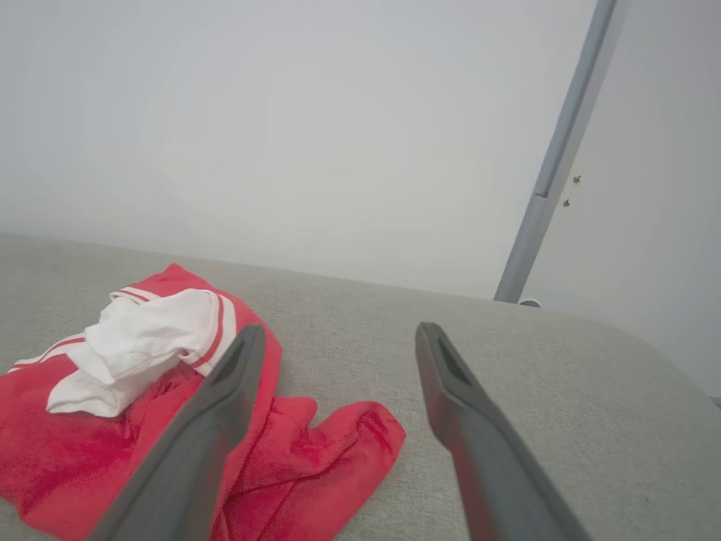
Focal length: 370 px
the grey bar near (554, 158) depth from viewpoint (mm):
553
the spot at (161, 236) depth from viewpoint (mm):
563
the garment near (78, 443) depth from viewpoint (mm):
175
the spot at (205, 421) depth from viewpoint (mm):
73
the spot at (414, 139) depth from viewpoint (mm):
500
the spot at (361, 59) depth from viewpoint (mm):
461
